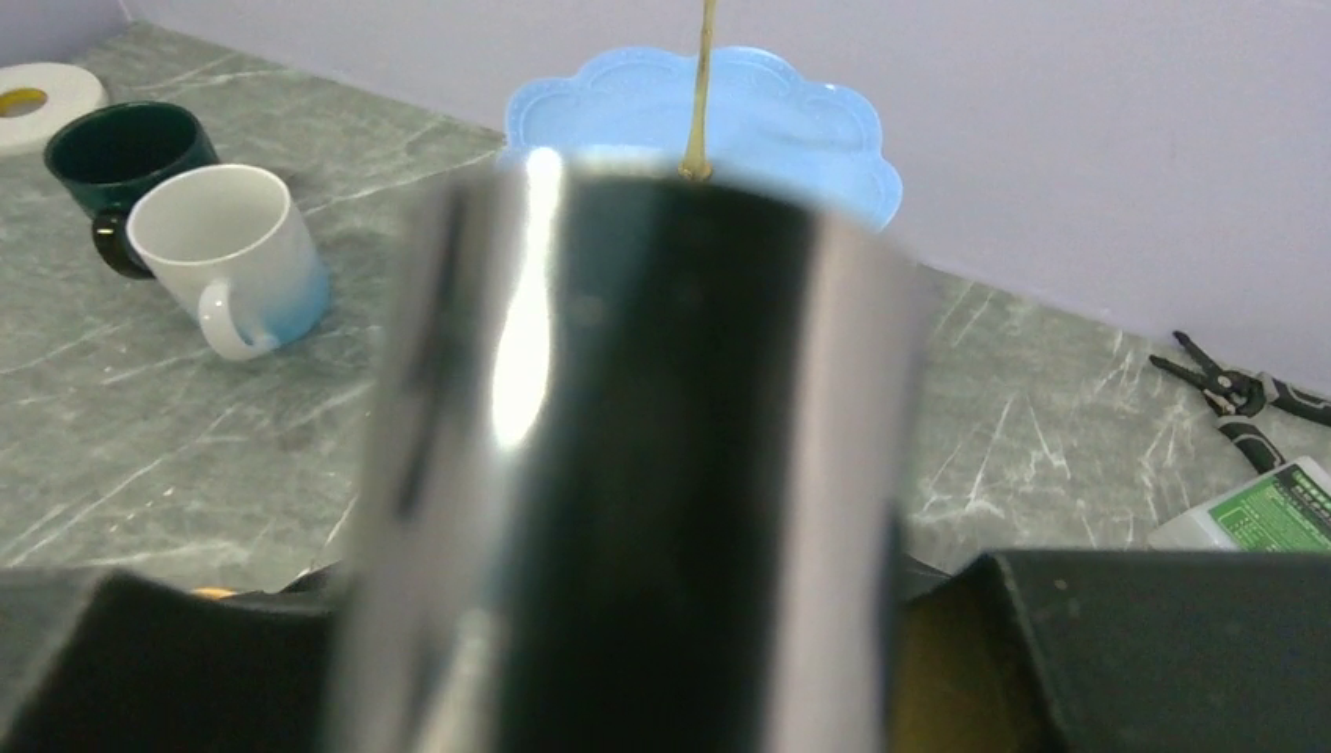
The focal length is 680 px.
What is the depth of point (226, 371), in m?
0.440
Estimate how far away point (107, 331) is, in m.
0.452
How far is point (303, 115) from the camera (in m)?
0.601
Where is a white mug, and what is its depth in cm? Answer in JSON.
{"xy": [214, 228], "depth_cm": 44.3}
